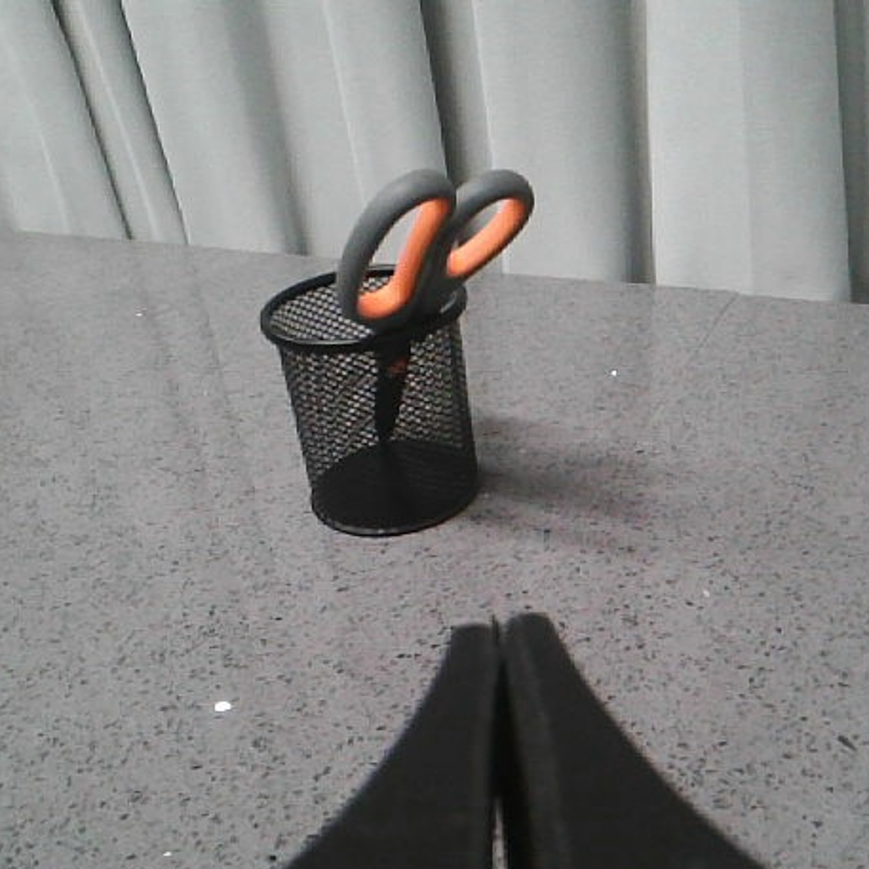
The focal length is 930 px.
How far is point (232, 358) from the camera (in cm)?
60.1
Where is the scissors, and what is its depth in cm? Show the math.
Pixel: (436, 261)
Endpoints: (345, 314), (492, 171)
Size in pixels = sqrt((492 - 345)^2 + (314 - 171)^2) = 205 px
Real size: about 7.7 cm
Distance from the camera = focal length * real size / size in pixels = 930 * 7.7 / 205 = 34.9 cm
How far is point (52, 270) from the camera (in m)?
0.793
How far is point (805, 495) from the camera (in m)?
0.415
